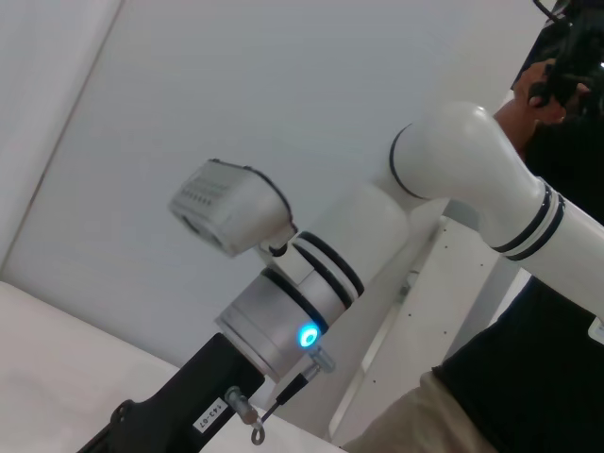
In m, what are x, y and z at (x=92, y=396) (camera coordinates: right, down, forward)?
(-0.203, 0.167, 0.578)

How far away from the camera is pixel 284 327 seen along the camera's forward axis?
37.6 centimetres

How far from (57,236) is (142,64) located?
0.238 metres

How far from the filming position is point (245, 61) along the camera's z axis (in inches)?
27.39

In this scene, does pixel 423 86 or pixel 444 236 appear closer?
pixel 423 86

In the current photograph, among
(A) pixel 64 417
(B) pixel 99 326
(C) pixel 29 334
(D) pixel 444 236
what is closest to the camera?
(A) pixel 64 417

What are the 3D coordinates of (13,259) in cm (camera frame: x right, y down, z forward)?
(-35.4, 3.7, 72.9)

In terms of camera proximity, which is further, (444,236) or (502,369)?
(444,236)

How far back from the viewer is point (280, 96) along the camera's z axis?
0.701 metres

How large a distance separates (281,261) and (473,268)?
135.5 cm

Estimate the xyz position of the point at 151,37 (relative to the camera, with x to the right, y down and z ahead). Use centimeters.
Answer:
(-17.3, -23.1, 69.3)

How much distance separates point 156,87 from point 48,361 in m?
0.337

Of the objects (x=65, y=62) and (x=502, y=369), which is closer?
(x=65, y=62)

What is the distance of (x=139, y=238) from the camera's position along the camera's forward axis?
72.5cm

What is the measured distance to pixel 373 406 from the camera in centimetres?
169.7

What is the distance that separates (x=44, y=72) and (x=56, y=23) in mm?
54

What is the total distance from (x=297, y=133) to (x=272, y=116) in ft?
0.122

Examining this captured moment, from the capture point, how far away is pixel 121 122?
707mm

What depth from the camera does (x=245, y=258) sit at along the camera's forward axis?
72.8 cm

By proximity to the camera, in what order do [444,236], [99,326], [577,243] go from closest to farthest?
1. [577,243]
2. [99,326]
3. [444,236]

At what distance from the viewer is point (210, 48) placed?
2.278 ft

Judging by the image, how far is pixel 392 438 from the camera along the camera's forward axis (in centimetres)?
88.4

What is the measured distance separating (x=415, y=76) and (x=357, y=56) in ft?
0.247
